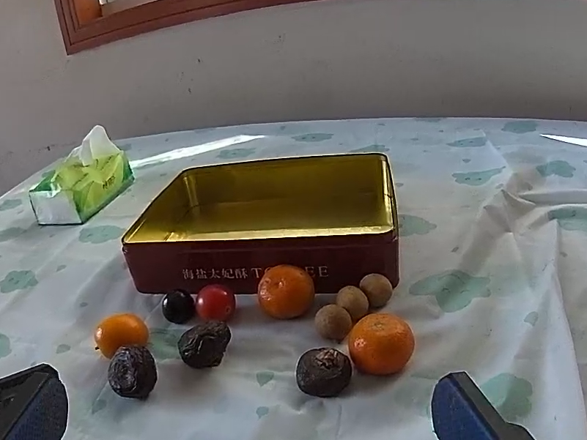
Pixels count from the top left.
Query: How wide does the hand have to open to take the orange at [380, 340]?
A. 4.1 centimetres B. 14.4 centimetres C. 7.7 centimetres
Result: A
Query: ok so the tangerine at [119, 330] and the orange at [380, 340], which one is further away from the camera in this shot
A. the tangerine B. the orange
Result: A
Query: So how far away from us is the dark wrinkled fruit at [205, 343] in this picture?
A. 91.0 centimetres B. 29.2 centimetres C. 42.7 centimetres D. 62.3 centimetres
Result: B
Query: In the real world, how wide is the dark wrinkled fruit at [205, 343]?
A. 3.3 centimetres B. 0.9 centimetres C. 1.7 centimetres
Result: A
